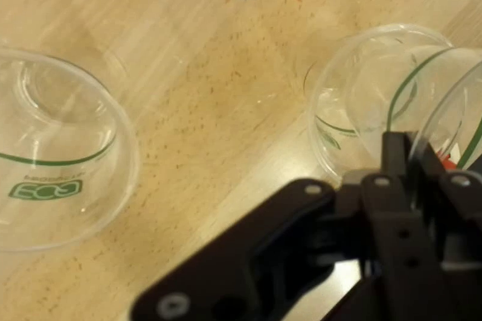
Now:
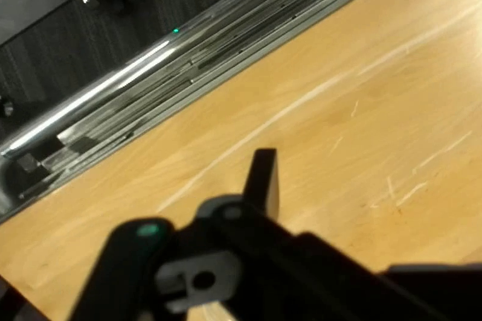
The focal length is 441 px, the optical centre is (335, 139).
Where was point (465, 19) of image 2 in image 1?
out of view
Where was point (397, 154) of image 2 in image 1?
out of view
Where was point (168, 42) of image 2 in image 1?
out of view
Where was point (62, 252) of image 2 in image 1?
out of view
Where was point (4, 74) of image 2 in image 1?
out of view
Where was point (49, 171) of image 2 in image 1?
out of view
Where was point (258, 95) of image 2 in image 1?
out of view
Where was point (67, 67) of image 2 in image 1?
out of view
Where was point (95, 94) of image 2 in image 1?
out of view
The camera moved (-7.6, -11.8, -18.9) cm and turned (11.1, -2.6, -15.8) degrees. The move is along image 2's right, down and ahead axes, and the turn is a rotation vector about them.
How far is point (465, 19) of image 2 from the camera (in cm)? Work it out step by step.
Same point in image 1: out of view, so can't triangulate
Estimated depth ≈ 44.6 cm
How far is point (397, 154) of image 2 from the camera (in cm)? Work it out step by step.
Same point in image 1: out of view, so can't triangulate
Estimated depth ≈ 48.1 cm
